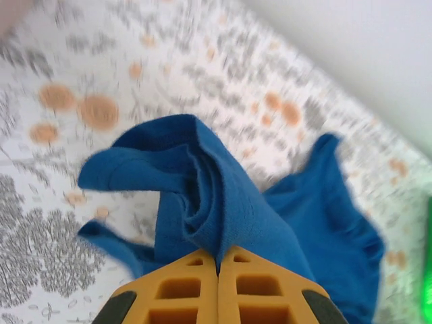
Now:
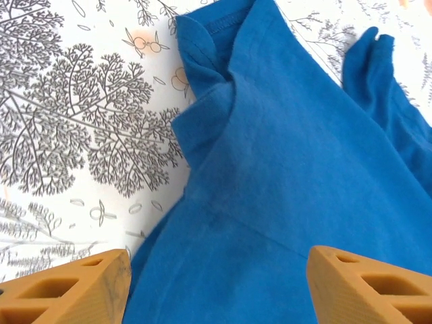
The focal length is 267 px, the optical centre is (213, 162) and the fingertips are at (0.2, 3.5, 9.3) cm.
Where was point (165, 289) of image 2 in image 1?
out of view
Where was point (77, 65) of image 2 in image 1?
[33, 221]
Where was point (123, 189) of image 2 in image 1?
[64, 292]
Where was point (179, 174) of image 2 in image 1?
[102, 276]
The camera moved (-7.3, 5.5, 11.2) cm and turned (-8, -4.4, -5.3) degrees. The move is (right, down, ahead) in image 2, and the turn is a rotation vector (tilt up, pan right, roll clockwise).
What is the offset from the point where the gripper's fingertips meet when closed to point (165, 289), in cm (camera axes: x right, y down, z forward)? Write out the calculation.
Same point in image 1: out of view, so can't triangulate
Depth by eye ≈ 13.9 cm
Right of the camera = (x − centre x) × depth / focal length = (165 − 213) × 13.9 / 267 = -2.5 cm
Down from the camera = (y − centre y) × depth / focal length = (289 − 162) × 13.9 / 267 = 6.6 cm
From the fingertips = (right, down, depth) − fingertips = (-2.5, 6.6, 13.9) − (0.2, 3.5, 9.3) = (-2.7, 3.1, 4.6) cm
Between the fingers? no
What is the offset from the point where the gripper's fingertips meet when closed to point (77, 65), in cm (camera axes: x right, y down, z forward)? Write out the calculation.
Same point in image 1: (33, 221)
Lens distortion: small
With the camera's turn undone = (33, 221) rotated by (8, 4.4, 5.3) degrees = (61, 166)
Disparity in y = 166 − 65 = 101 px
Pixels from centre = 166 − 162 = 4 px
Depth = (focal length × move down − pixels from centre × move ahead) / disparity = (267 × 5.5 − 4 × 11.2) / 101 = (1468.5 − 44.8) / 101 = 1423.7 / 101 = 14.1 cm
Right of the camera = (x − centre x) × depth / focal length = (77 − 213) × 14.1 / 267 = -7.2 cm
Down from the camera = (y − centre y) × depth / focal length = (65 − 162) × 14.1 / 267 = -5.1 cm
From the fingertips = (right, down, depth) − fingertips = (-7.2, -5.1, 14.1) − (0.2, 3.5, 9.3) = (-7.4, -8.6, 4.8) cm
Between the fingers? no
